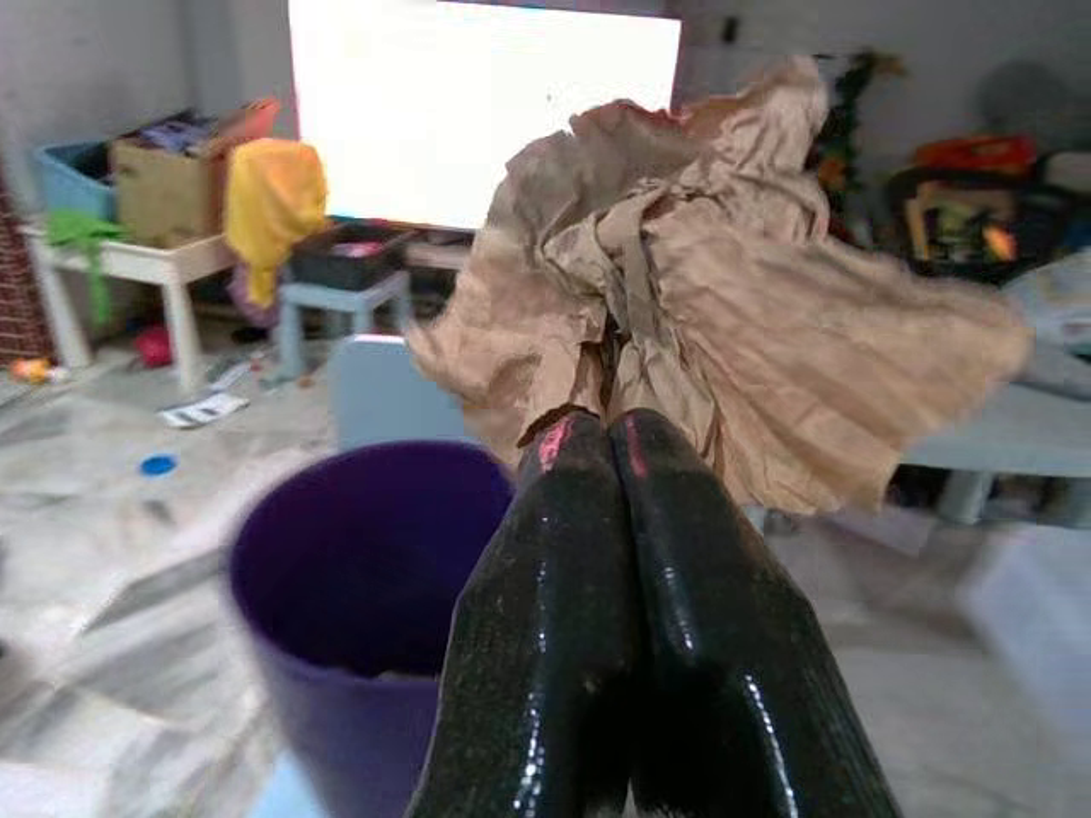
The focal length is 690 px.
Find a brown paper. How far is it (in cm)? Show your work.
Pixel: (657, 268)
Endpoints: (552, 137), (847, 500)
Apparent size = sqrt((847 - 552)**2 + (500 - 137)**2) = 468 px
Physical size ~ 10.0 cm
Distance from the camera = focal length * physical size / apparent size = 690 * 10.0 / 468 = 14.7 cm
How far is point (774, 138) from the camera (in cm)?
15.2
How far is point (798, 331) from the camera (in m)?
0.12
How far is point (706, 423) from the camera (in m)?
0.13
